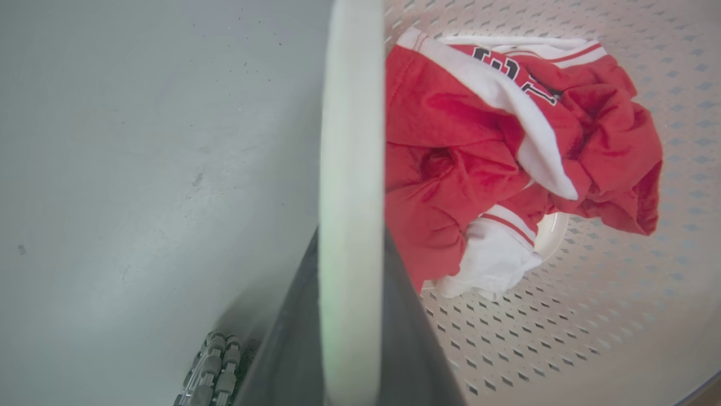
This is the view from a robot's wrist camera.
Q: How much distance separates the camera from the spot at x=426, y=156, in centimeters? Round it. Use a full sentence.
A: The depth of the spot at x=426, y=156 is 20 centimeters.
Q: Give me the direct distance from the spot at x=502, y=189 to the spot at x=426, y=156. [centimeters] Round it. Use a full sentence.
A: A straight line from the spot at x=502, y=189 to the spot at x=426, y=156 would be 6 centimeters long.
Q: I want to know how far the spot at x=495, y=180 is from the spot at x=463, y=119. [centimeters] Round it. Use a full sentence.
A: Going straight from the spot at x=495, y=180 to the spot at x=463, y=119 covers 5 centimeters.
